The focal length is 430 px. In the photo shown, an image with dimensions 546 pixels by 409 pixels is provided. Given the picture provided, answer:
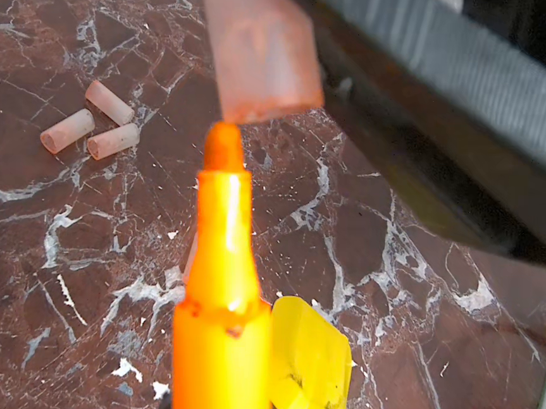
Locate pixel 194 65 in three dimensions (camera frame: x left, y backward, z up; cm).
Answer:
(7.6, -39.3, 12.3)

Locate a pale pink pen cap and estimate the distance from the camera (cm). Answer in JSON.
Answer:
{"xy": [258, 53], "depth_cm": 5.7}

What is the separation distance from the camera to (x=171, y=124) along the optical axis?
1.117 ft

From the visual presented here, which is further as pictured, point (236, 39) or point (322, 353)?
point (322, 353)

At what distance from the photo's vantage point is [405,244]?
1.383 ft

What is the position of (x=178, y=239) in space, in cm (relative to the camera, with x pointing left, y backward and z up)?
(6.7, -29.2, -2.2)

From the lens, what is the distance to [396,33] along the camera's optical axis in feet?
0.174

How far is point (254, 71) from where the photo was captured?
5.8cm

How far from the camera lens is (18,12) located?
0.313m

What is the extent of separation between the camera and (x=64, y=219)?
25.5cm

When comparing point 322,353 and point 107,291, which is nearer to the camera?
point 107,291

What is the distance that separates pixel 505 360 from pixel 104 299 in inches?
14.01

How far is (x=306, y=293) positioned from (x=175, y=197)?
0.392 ft

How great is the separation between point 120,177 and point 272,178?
133 mm

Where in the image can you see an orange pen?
(219,336)

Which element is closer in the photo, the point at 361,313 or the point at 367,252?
the point at 361,313

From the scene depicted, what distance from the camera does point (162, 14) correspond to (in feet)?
1.328

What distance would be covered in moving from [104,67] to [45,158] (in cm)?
10.1

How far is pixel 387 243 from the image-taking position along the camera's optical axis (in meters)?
0.409
